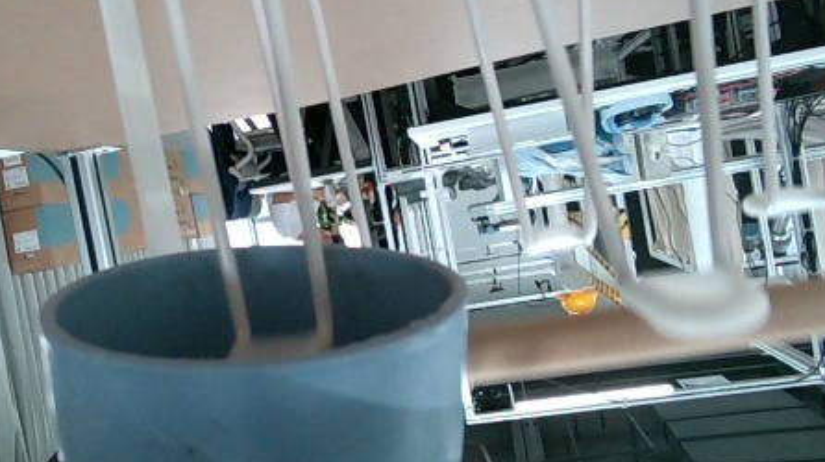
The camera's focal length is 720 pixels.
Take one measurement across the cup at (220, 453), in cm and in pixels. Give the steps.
Real size ≈ 5.9 cm
Edges: (61, 453), (461, 453)
Size in pixels = 461 - 61 = 400 px
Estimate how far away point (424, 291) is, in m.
0.129
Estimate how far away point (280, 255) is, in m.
0.145
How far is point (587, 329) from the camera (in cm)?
16.6
